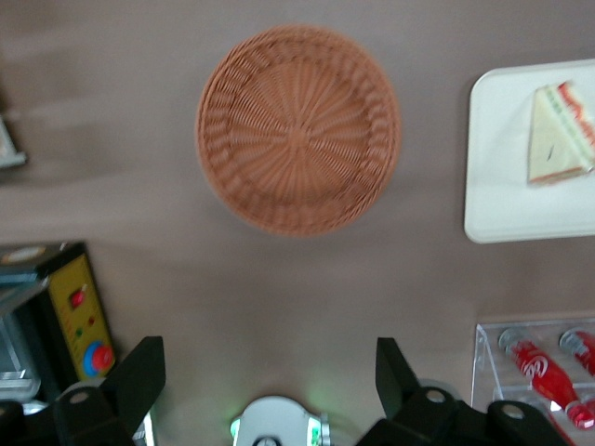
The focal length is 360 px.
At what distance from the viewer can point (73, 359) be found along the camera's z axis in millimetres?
594

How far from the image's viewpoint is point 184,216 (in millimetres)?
621

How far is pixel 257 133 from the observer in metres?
0.559

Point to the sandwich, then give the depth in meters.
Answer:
(558, 135), 0.546 meters

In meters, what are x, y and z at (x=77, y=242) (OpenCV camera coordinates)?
(-0.392, 0.027, 0.632)

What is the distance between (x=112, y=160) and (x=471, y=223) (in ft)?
1.983

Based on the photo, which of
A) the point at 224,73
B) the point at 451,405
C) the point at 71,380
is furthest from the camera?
the point at 71,380

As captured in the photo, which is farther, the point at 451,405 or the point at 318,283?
the point at 318,283

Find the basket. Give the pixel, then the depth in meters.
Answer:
[297,131], 0.554 meters

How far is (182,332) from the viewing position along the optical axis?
697 millimetres

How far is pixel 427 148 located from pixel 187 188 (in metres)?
0.395

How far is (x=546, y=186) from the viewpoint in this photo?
22.50 inches

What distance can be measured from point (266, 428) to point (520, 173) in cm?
62.5

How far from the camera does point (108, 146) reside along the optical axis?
23.16 inches

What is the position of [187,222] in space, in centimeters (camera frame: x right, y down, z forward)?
(-19.5, -0.9, 62.4)

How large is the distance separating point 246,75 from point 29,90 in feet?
1.158

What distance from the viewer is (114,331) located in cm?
70.3

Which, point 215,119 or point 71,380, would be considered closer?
point 215,119

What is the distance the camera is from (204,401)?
0.749m
